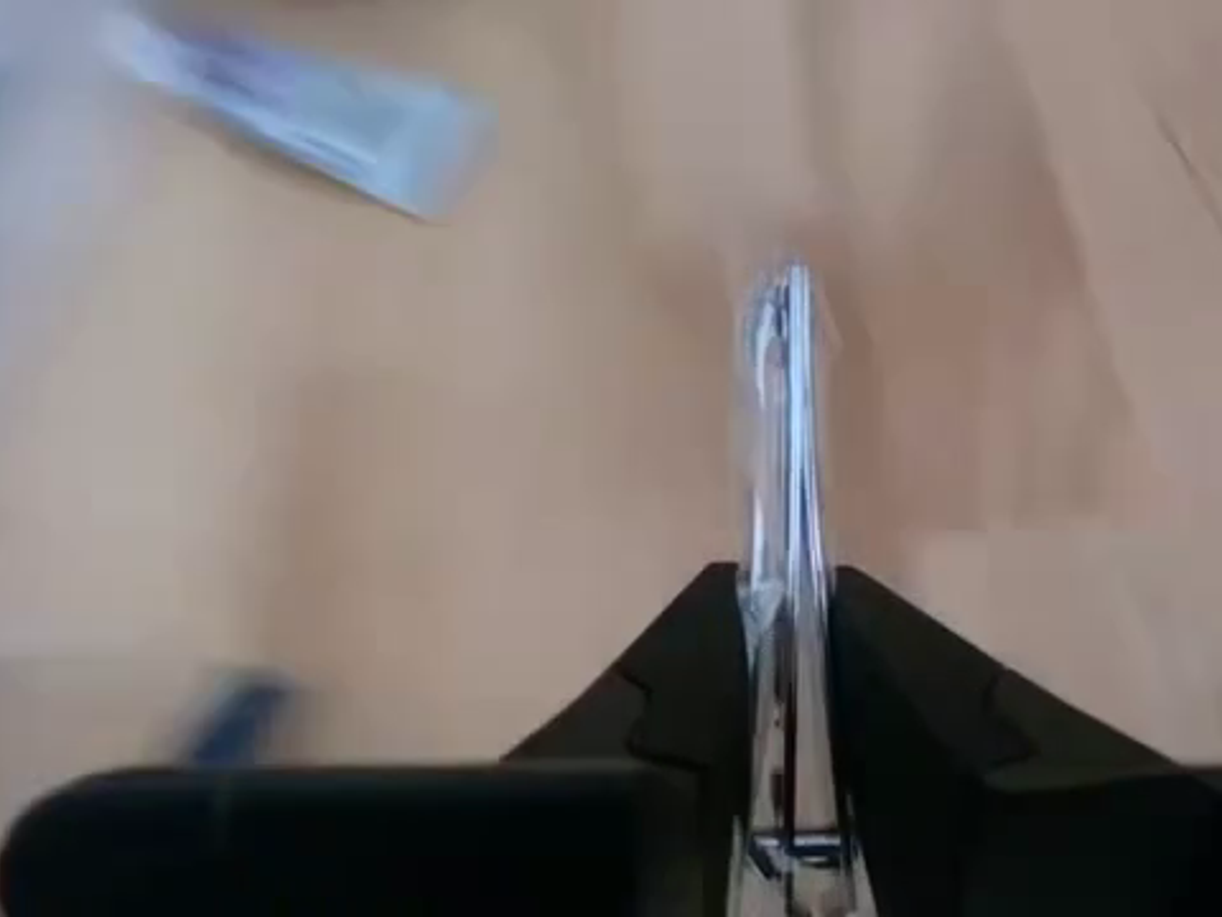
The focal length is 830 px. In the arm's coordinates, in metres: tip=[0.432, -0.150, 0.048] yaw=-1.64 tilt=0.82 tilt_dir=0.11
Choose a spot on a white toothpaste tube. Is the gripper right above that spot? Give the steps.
White toothpaste tube: at (383, 128)
Where the gripper would land: (812, 677)
Offset right in the picture ≈ -0.101 m
Offset up in the picture ≈ 0.139 m
Picture right, in the arm's axes = (cos(yaw), sin(yaw)) = (cos(-1.64), sin(-1.64)) = (-0.069, -0.998)
Picture up, in the arm's axes = (-sin(yaw), cos(yaw)) = (0.998, -0.069)
Move = offset right × picture right + offset up × picture up = -0.101 × (-0.069, -0.998) + 0.139 × (0.998, -0.069) = (0.146, 0.091) m
Goal = tip + move = (0.432, -0.150) + (0.146, 0.091) = (0.578, -0.059) m
Distance to move = √(0.146² + 0.091²) = 0.172 m
Lined up (within 0.02 m)? 0.172 ≥ 0.02, so no
